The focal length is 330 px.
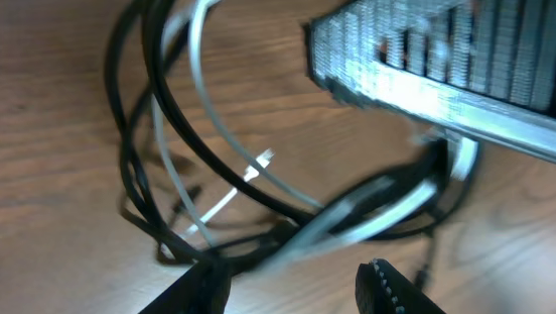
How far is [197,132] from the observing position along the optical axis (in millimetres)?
291

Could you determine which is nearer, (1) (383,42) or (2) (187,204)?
(1) (383,42)

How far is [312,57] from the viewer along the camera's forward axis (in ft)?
0.25

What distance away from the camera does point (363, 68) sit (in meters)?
0.07

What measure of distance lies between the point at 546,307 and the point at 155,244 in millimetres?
531

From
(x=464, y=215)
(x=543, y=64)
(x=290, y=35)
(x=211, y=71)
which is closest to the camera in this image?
(x=543, y=64)

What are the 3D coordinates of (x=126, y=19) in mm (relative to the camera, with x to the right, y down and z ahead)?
(-126, -114, 278)

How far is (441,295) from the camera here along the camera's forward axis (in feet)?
1.22

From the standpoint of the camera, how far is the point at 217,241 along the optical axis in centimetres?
28.6

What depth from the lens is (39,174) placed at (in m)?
0.24

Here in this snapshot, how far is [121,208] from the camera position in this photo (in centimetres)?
26.2

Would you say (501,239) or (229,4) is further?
(501,239)

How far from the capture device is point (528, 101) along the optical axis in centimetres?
6.8

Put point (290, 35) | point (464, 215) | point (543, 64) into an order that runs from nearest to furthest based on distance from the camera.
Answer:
point (543, 64) → point (290, 35) → point (464, 215)

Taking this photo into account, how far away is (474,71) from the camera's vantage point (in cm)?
6.9

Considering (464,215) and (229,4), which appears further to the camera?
(464,215)

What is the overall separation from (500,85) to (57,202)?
0.28 m

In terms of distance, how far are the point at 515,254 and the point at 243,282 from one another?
0.38 m

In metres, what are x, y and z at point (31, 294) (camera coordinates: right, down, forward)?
(-0.173, 0.097, 0.236)

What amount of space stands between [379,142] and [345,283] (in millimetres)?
154

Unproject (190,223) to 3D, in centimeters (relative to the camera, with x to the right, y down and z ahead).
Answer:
(-7.3, 5.6, 28.0)

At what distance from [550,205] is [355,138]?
1.179 ft
